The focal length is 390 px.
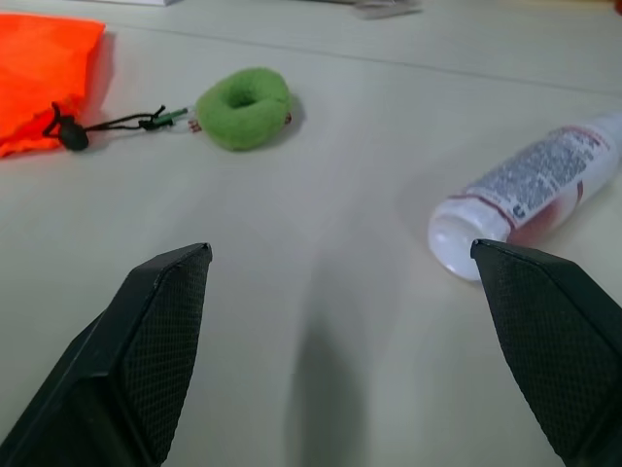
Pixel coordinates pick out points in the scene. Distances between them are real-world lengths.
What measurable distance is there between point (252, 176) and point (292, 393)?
117 millimetres

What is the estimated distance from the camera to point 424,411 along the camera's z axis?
12.3 centimetres

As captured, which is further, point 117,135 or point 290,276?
point 117,135

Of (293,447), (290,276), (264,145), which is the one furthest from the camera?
(264,145)

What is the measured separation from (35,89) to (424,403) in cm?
27.5

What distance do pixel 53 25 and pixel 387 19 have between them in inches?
11.99

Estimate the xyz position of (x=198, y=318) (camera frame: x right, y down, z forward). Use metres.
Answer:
(-0.025, 0.020, 0.088)

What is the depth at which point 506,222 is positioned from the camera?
0.459 ft

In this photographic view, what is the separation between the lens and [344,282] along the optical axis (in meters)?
0.159

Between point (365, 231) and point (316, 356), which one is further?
point (365, 231)

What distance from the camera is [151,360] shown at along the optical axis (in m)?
0.064

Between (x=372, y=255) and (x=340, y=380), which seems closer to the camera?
(x=340, y=380)

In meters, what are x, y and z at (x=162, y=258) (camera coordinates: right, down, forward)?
(-0.032, 0.006, 0.083)

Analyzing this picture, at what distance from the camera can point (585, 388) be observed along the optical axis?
61 mm

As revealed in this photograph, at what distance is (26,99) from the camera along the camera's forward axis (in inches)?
8.86

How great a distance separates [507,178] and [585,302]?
0.098 metres

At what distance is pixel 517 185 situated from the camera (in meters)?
0.150

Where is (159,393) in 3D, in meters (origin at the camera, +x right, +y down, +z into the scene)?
(-0.026, 0.028, 0.066)

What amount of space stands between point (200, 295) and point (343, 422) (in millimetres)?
65

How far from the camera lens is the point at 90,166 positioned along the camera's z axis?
0.682 ft

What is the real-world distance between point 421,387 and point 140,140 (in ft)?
0.654

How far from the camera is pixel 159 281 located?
7.0cm

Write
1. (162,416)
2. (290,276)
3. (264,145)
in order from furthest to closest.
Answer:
1. (264,145)
2. (290,276)
3. (162,416)
